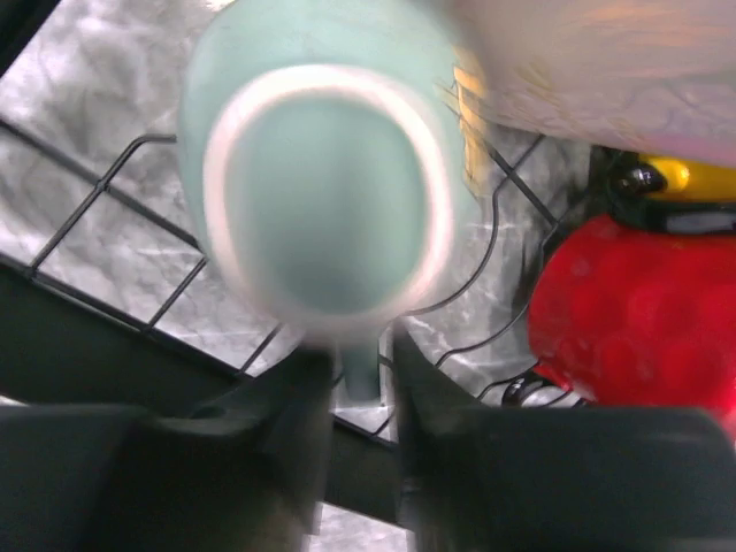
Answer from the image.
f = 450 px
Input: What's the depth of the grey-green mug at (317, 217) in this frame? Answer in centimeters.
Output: Approximately 8.8 centimeters.
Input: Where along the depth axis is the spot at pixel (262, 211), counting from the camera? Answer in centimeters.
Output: 8.7 centimeters.
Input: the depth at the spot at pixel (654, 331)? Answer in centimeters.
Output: It's about 15.2 centimeters away.
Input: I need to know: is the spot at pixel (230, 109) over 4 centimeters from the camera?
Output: Yes.
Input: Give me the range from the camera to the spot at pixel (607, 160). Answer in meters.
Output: The camera is 0.214 meters from the spot at pixel (607, 160).
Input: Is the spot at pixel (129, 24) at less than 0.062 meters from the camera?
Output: No.
